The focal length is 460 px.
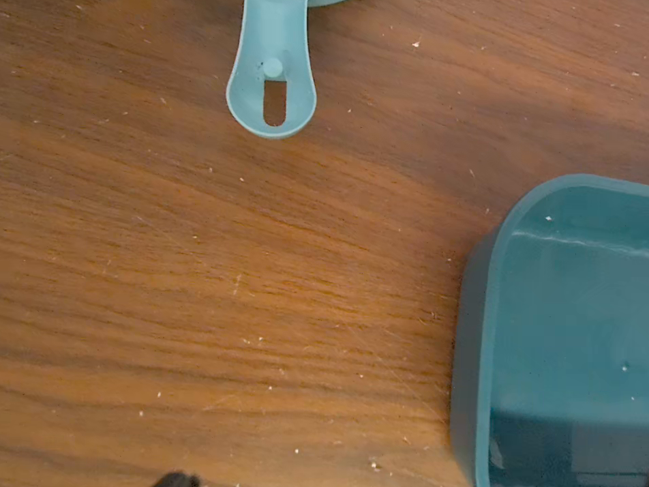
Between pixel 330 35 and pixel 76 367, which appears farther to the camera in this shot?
pixel 330 35

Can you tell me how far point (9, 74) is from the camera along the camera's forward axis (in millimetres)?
243

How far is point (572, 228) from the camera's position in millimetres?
248

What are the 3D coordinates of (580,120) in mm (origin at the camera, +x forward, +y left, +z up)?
(269, -167, 74)

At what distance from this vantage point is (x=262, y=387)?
24.0 centimetres

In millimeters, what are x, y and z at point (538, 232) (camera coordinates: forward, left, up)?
(254, -128, 6)

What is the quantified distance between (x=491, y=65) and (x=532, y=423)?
0.200 m

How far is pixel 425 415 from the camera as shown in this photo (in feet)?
0.802

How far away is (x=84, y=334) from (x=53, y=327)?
0.042 feet

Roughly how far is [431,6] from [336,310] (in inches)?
7.03

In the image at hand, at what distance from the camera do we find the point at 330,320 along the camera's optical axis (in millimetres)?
245

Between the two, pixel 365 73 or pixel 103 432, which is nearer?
pixel 103 432

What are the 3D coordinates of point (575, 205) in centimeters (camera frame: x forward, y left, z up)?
(21.9, -13.1, 1.8)

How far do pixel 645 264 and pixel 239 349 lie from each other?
9.69 inches

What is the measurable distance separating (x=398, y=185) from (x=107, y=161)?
0.144 m

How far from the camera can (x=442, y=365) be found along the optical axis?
247 millimetres

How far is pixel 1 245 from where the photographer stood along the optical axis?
237mm

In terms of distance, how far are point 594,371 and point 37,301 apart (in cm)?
28.9

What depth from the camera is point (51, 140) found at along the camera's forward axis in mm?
242

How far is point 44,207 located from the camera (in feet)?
0.786
